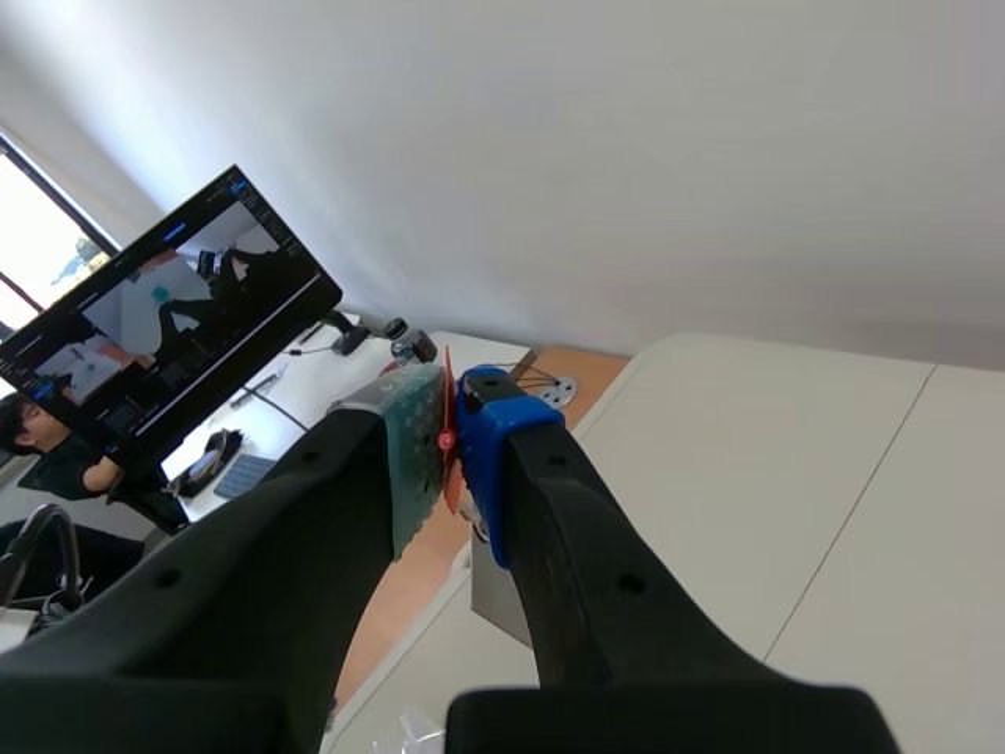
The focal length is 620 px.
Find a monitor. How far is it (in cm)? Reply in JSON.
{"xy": [137, 354], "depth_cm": 126.3}
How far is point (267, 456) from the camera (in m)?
1.452
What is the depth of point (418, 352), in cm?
104.7
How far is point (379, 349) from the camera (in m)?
1.565
